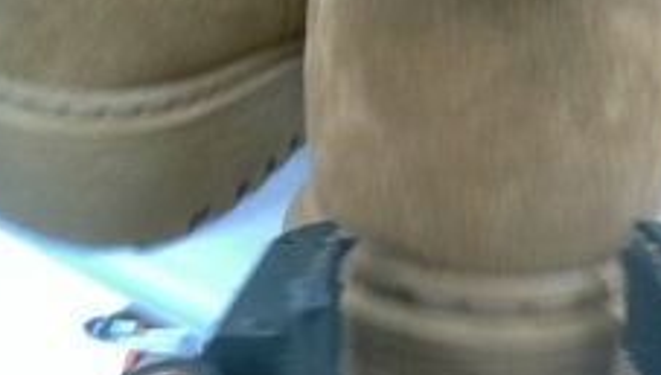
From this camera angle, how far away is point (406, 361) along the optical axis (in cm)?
11.1

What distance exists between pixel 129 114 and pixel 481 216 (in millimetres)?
108

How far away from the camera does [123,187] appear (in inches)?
7.38

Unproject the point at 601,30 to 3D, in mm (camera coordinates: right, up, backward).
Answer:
(47, 28, -107)

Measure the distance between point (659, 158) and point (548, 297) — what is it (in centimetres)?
3.8

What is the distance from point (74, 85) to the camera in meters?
0.180

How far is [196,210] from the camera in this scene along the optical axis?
0.203 metres

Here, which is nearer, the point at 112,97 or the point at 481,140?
the point at 481,140

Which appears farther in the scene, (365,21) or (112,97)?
(112,97)

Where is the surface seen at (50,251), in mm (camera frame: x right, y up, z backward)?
(-84, -20, -207)

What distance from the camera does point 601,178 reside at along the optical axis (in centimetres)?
11.0

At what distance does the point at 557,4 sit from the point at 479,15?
1.4 cm

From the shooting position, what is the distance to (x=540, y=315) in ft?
0.318

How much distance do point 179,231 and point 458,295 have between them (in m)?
0.108

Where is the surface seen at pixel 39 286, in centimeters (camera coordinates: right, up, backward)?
(-19.0, -6.7, -44.8)

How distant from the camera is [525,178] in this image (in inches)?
4.45

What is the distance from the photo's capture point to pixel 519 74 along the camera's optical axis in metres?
0.110

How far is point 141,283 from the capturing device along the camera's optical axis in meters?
0.186

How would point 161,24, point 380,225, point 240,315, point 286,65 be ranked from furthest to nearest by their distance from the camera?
point 286,65, point 161,24, point 380,225, point 240,315

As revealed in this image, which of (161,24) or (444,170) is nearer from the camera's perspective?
(444,170)

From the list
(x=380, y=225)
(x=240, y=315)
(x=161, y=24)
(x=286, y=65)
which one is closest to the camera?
(x=240, y=315)

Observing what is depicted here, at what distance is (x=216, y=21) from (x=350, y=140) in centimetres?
8.9
